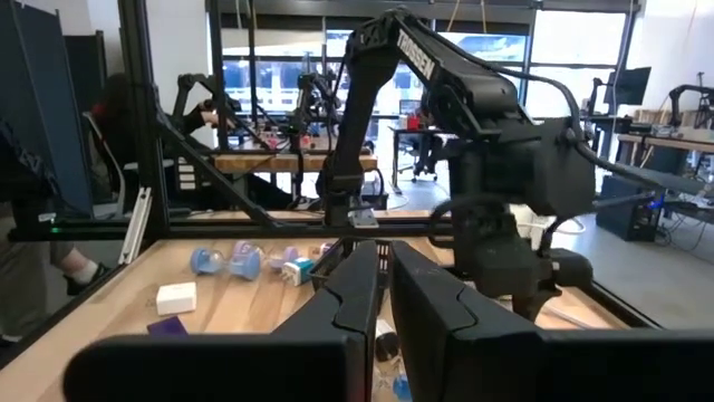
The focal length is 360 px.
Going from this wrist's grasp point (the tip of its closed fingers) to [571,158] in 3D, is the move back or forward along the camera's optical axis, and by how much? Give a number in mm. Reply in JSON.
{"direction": "forward", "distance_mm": 165}

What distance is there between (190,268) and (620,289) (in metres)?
2.554

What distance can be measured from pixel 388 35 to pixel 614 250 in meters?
3.112

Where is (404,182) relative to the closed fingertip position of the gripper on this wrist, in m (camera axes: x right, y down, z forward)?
(0.552, -0.181, 4.003)

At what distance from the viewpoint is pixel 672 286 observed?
7.445 feet

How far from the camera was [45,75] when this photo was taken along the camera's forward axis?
2809 mm

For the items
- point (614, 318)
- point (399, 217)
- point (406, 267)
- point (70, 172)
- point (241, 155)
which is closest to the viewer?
point (406, 267)

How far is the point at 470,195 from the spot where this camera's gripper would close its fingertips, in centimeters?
24.1

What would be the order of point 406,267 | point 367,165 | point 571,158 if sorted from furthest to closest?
point 367,165, point 571,158, point 406,267

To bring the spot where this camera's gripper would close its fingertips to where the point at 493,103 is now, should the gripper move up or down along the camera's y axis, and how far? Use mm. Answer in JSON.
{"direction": "up", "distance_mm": 105}

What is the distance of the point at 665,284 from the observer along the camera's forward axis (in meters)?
2.299

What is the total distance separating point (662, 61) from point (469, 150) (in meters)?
4.735

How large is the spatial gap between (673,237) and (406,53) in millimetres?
3663

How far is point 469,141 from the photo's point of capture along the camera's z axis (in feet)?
1.071

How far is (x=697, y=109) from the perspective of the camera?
2.928 meters

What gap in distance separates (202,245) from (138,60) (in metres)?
0.353

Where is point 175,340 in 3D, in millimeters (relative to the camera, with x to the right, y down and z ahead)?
(-18, 14, 35)

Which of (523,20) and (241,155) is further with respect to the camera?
(523,20)

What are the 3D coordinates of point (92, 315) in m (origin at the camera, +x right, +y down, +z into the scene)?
(-0.341, 0.154, 0.464)

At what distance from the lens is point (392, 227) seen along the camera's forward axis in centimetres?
76.3

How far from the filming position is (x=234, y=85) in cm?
375.9

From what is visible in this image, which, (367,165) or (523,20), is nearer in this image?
(367,165)

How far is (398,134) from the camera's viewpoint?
3955 mm

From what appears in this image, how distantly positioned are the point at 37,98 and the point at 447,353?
3688 millimetres

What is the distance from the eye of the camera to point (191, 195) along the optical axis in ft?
5.884

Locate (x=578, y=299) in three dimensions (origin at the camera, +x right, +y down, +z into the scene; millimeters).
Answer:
(324, 149, 519)
